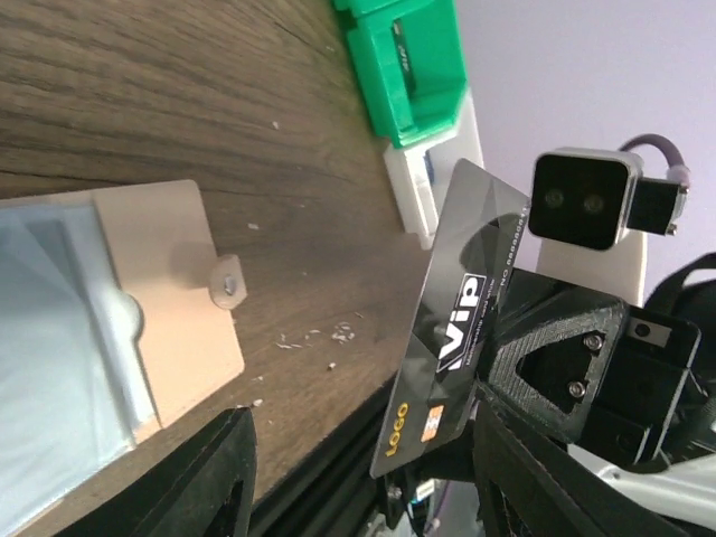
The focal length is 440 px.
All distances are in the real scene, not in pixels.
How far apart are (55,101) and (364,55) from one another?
0.302 meters

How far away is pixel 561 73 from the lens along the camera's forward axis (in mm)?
655

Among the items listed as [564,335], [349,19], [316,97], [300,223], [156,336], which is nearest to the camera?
[564,335]

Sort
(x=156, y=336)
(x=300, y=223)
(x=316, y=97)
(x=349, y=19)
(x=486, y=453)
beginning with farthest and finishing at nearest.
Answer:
(x=349, y=19) > (x=316, y=97) > (x=300, y=223) > (x=156, y=336) > (x=486, y=453)

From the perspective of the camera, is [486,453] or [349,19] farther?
[349,19]

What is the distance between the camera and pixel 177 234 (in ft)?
0.683

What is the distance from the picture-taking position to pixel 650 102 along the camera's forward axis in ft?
2.018

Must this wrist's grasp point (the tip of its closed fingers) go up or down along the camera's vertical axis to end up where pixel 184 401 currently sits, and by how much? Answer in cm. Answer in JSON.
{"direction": "down", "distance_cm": 2.5}

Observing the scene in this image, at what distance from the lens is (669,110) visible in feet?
1.993

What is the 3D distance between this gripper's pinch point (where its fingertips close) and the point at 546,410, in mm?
108

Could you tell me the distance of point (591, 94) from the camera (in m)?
0.643

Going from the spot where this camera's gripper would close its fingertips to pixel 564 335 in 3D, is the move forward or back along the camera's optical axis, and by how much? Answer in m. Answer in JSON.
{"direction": "forward", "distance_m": 0.072}

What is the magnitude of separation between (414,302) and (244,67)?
340 millimetres

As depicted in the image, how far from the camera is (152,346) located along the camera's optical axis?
7.35 inches

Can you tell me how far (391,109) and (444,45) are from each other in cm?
17.0

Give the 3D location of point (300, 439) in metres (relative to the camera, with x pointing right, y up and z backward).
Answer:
(-0.042, -0.112, -0.294)

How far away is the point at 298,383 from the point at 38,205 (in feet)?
0.619

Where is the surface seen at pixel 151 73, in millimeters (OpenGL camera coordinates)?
(-100, 95, -206)

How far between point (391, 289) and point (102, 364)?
1.095 feet

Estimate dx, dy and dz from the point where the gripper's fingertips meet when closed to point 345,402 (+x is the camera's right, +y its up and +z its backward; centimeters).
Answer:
(-1.5, -7.0, -26.0)

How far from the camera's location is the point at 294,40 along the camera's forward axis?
328 mm

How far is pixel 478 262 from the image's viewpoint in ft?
0.414

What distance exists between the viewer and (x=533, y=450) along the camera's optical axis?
2.77 inches

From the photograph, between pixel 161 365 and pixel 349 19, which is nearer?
pixel 161 365

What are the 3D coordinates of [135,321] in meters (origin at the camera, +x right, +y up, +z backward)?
(-0.095, -0.021, -0.182)

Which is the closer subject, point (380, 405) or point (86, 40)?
point (86, 40)

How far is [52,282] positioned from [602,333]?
20.7 cm
